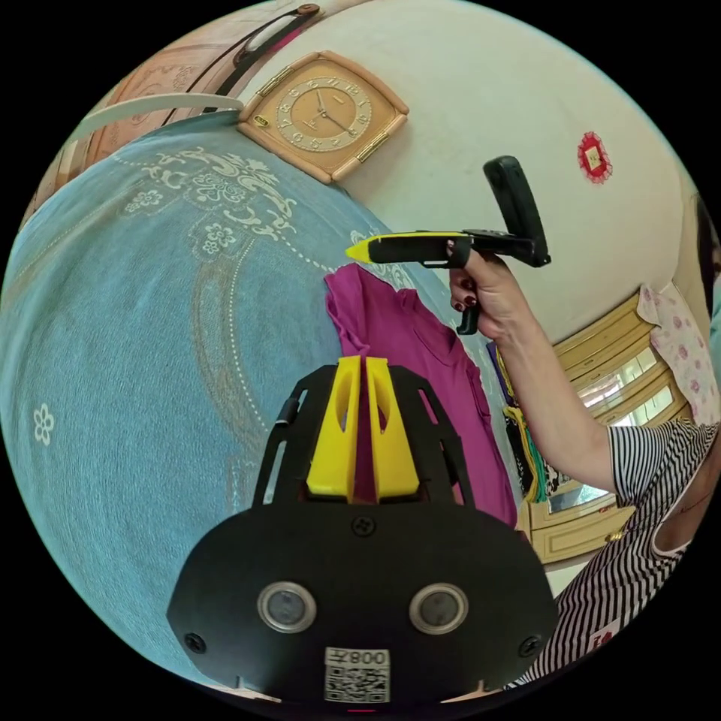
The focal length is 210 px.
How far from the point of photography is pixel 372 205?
70.1 cm

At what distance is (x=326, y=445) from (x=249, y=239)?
0.287 meters

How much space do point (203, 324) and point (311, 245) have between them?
25.2 centimetres

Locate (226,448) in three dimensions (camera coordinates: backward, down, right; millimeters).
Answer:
(-128, 60, -101)

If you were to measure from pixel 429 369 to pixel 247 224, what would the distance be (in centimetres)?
42.8

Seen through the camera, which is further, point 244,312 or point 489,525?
point 244,312

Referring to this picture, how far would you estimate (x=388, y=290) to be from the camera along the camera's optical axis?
0.429 meters

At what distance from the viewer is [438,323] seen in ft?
1.906

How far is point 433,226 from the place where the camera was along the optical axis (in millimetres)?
786

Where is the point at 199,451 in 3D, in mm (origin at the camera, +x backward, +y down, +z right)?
(-112, 59, -114)

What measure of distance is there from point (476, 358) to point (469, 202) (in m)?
0.696

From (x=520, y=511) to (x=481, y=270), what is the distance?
92.3 centimetres

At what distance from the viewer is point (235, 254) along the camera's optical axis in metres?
0.202

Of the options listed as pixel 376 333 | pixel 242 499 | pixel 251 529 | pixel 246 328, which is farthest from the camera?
pixel 376 333

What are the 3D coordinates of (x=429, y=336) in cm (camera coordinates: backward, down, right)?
(-52.2, -7.9, 17.1)

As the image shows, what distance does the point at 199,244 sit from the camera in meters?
0.168

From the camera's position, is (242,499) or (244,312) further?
(244,312)

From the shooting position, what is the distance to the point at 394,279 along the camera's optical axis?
53.8cm

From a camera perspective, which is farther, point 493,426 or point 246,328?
point 493,426

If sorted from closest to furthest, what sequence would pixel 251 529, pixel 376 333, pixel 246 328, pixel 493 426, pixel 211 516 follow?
pixel 251 529
pixel 211 516
pixel 246 328
pixel 376 333
pixel 493 426

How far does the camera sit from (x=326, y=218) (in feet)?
1.376

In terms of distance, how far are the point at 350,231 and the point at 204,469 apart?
1.851ft

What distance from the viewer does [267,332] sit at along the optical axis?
0.197m
